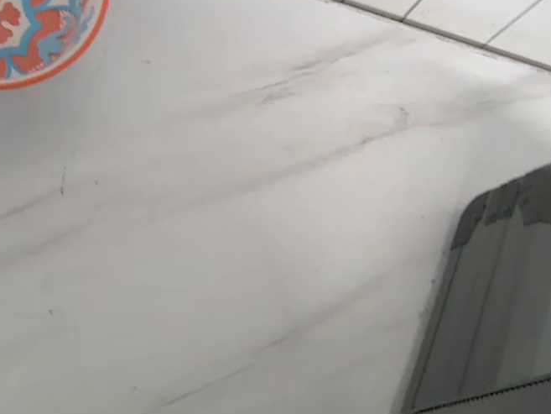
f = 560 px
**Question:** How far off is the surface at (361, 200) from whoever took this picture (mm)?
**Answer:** 392 mm

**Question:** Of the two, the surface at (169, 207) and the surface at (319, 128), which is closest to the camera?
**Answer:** the surface at (169, 207)

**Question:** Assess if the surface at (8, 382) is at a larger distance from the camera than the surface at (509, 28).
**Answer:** no

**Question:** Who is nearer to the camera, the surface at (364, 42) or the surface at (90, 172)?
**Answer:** the surface at (90, 172)

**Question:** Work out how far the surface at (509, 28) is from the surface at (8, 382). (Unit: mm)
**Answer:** 434 mm

